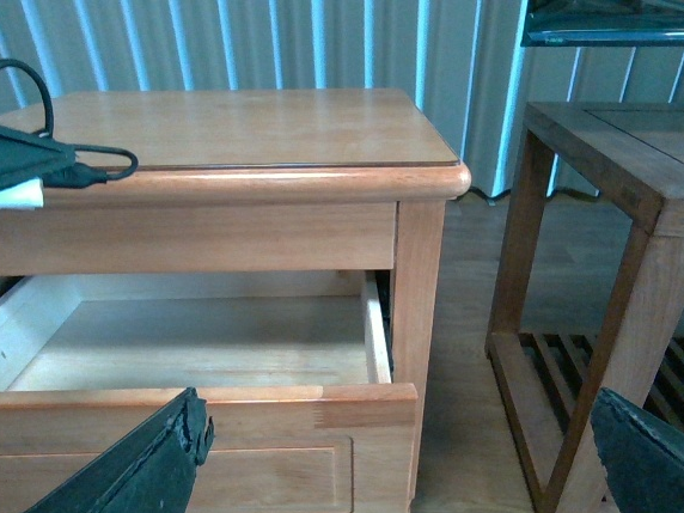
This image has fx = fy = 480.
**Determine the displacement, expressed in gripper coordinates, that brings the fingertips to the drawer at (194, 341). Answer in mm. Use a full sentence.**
The gripper should go 173 millimetres left, 228 millimetres down and 335 millimetres forward.

